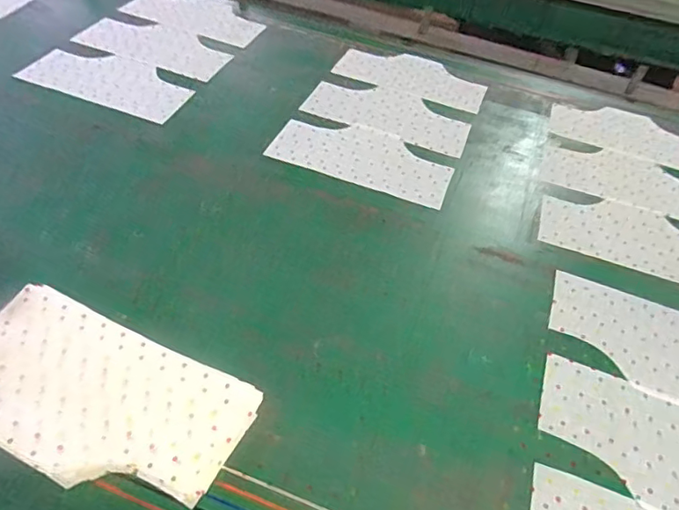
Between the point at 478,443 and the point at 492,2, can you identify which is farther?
the point at 492,2

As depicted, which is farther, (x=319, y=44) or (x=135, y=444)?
(x=319, y=44)

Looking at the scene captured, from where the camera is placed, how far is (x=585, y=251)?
0.887 meters

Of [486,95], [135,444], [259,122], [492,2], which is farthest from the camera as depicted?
[492,2]

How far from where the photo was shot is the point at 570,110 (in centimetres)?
119.3

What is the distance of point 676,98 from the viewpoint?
1.292 metres

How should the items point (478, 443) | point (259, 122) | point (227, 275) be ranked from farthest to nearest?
point (259, 122) > point (227, 275) > point (478, 443)

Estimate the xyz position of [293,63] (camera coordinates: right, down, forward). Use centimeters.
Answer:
(-10.3, -42.7, 120.7)

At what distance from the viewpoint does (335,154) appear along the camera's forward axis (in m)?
0.994

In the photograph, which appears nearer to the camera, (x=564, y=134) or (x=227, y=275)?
(x=227, y=275)

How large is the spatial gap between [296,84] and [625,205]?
2.258 feet

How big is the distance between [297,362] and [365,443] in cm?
13.4

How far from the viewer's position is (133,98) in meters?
1.054

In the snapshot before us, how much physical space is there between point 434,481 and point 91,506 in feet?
1.200

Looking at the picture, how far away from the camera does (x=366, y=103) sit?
3.678ft

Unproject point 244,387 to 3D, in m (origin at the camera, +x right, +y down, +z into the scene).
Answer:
(-0.110, 0.155, 0.631)

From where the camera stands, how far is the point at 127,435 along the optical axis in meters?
0.574

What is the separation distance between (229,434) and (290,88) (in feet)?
2.527

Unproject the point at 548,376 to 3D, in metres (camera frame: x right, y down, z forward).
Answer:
(0.276, 0.161, 0.714)

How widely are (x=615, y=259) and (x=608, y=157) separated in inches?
11.70

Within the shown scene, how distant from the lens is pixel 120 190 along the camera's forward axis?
0.885 m

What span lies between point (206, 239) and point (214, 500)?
388 millimetres

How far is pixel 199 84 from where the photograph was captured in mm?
1112
